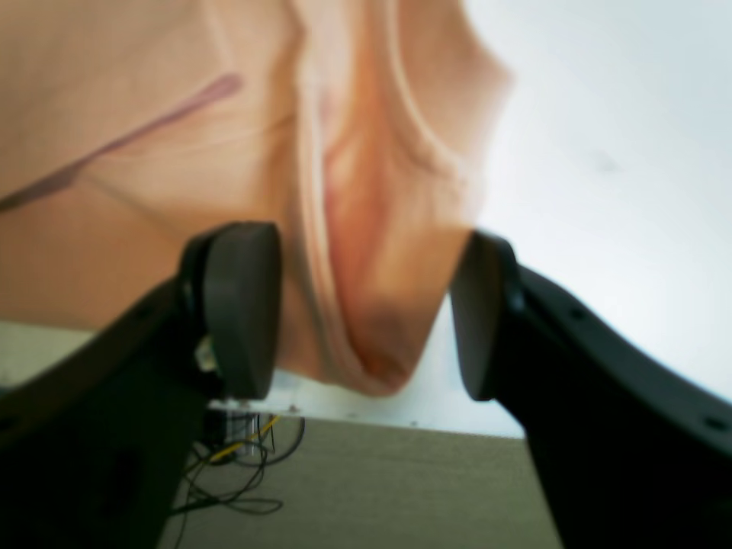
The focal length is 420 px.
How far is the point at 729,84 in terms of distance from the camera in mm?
147

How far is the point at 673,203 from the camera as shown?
153 millimetres

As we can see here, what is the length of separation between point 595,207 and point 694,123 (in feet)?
0.147

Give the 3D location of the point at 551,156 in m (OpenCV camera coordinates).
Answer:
(0.067, -0.043, 0.152)

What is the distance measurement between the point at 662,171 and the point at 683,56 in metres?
0.040

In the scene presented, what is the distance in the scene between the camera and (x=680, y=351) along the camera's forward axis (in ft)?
0.522

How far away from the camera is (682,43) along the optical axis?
14.6cm

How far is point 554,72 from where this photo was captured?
14.8cm

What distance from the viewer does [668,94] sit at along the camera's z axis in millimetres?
149

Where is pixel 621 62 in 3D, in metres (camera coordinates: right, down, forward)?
(0.090, -0.075, 0.147)

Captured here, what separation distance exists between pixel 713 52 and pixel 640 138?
0.038m

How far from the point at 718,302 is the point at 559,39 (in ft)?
0.374

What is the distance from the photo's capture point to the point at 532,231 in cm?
15.6

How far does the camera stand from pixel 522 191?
154 millimetres

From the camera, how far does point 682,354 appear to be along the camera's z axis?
0.159 metres

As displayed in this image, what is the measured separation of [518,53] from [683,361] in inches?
5.11

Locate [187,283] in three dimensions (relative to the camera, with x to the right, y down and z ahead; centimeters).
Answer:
(-3.4, 0.2, 8.0)

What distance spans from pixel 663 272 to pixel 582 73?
0.259 feet
